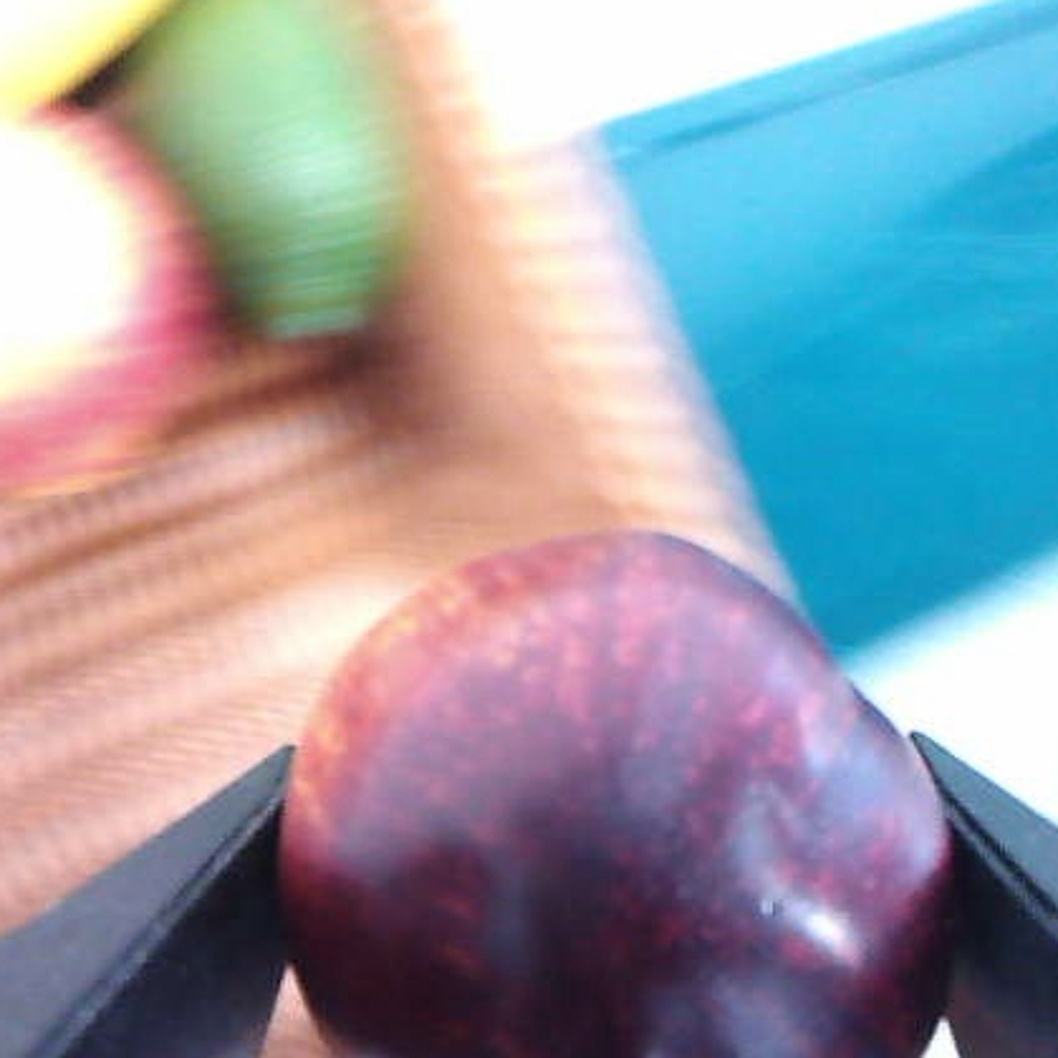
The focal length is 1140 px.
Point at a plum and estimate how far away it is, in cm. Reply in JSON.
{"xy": [612, 824], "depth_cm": 8.8}
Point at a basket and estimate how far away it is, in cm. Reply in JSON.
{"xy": [59, 647], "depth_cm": 25.5}
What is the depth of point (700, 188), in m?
0.319
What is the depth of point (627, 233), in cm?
31.2
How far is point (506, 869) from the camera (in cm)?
8.8
